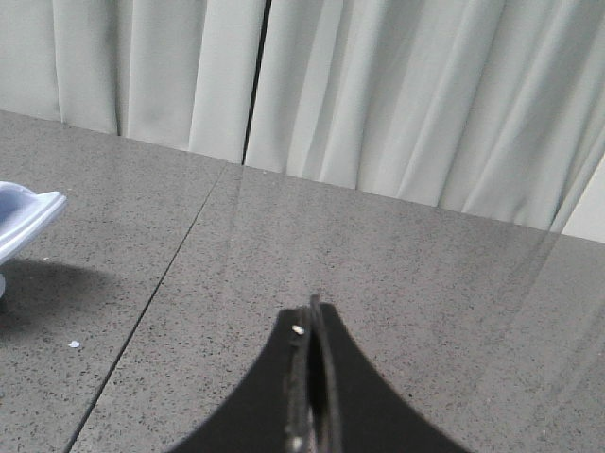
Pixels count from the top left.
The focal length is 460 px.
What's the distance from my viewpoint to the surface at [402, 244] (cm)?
62.6 cm

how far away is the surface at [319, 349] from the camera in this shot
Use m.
0.091 m

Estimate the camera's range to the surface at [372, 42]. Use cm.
65.2 cm

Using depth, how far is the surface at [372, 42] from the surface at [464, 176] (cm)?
26.5 cm

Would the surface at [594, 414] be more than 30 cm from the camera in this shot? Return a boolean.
true

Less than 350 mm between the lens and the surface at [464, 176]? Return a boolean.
false

